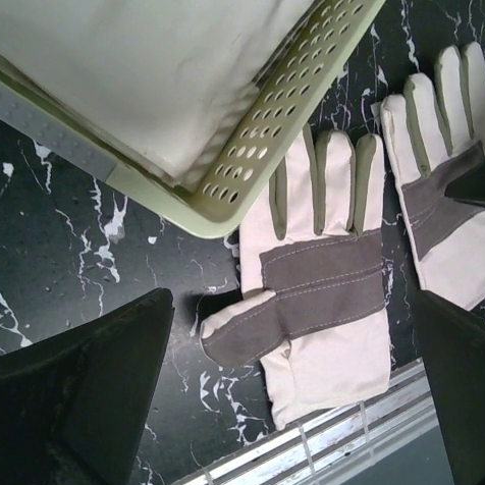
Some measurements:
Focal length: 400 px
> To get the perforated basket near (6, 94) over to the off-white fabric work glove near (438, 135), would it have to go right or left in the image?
right
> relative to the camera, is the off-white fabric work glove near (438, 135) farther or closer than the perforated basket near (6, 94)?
farther
